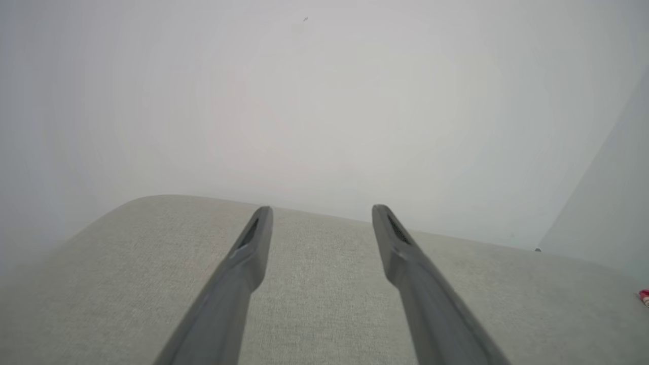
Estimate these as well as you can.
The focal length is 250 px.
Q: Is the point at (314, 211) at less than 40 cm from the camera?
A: No
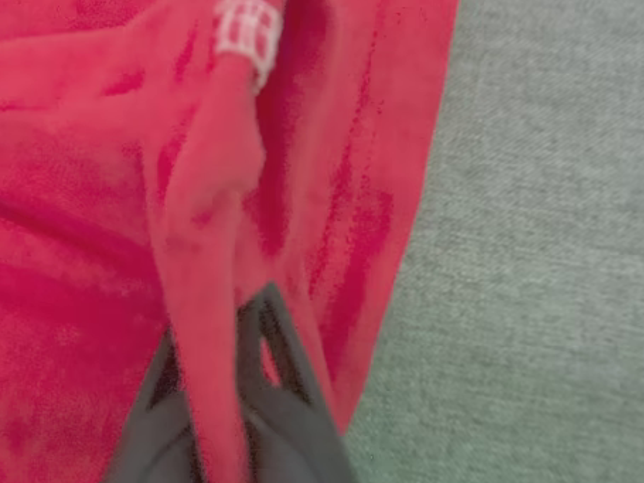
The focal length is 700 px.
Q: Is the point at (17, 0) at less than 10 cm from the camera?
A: No
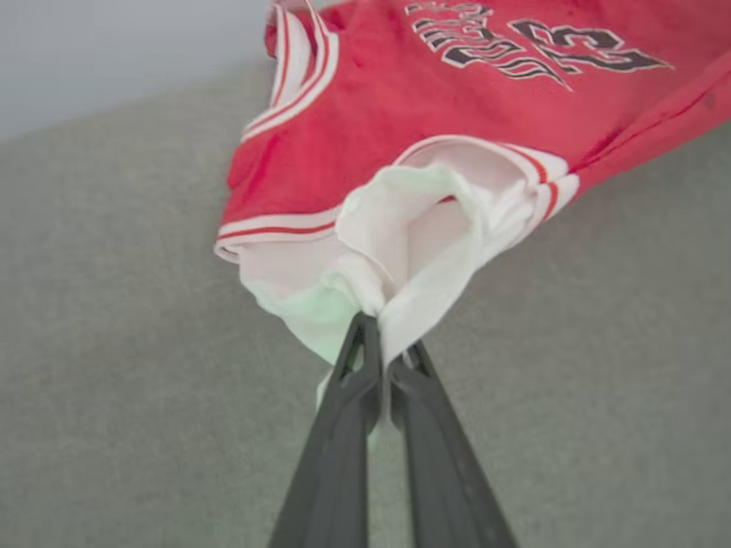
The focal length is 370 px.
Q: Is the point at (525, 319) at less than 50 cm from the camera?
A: Yes
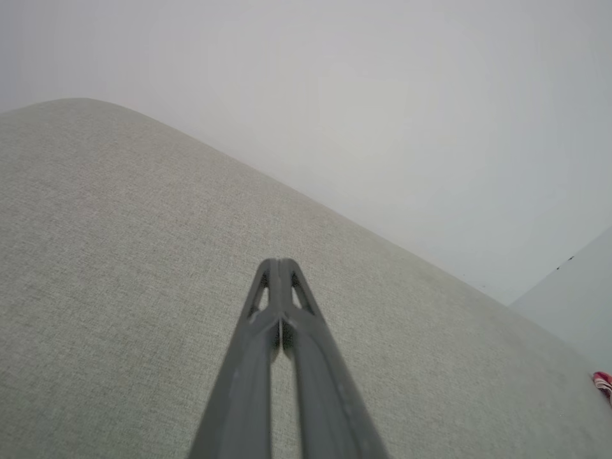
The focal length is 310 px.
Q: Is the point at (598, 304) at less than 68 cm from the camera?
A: No
